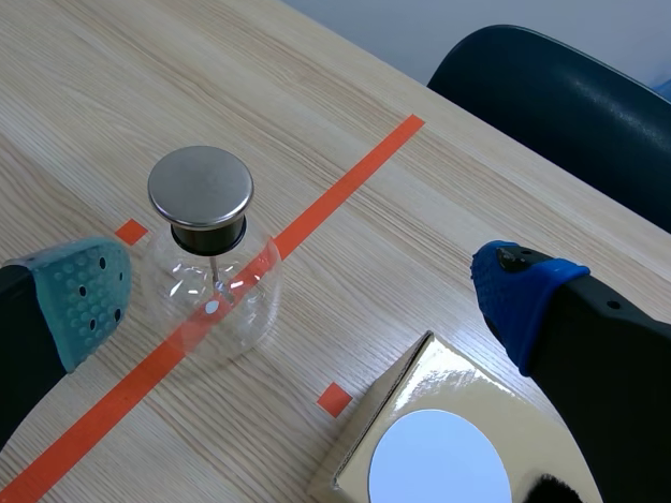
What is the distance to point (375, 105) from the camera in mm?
496

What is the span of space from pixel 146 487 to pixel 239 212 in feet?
0.63

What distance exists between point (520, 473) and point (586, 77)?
49.5 cm

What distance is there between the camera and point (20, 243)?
1.089 ft

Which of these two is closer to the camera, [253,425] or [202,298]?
[202,298]

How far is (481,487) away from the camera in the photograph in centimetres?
19.5

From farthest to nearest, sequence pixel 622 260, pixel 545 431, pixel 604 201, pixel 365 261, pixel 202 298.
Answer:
pixel 604 201 > pixel 622 260 > pixel 365 261 > pixel 202 298 > pixel 545 431

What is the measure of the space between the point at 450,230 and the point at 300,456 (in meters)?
0.25

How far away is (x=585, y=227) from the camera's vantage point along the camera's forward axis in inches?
17.66

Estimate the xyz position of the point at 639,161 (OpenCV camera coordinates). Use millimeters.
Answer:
(363, -108, 488)

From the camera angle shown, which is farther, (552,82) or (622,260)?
(552,82)

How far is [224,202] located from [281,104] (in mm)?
306

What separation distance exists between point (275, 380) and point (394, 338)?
0.331 feet

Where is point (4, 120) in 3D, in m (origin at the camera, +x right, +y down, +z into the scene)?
(-0.311, -0.123, 0.393)

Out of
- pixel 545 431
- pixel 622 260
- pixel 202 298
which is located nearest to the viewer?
pixel 545 431

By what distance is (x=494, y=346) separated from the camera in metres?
0.35

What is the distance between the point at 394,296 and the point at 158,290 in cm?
19.3

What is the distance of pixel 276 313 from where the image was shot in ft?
1.11

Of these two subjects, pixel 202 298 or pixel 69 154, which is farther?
pixel 69 154

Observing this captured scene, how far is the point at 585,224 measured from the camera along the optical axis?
0.45 m

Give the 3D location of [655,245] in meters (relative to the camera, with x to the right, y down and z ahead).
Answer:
(0.355, -0.007, 0.454)

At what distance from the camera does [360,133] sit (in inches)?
18.35

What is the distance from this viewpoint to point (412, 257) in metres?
0.39
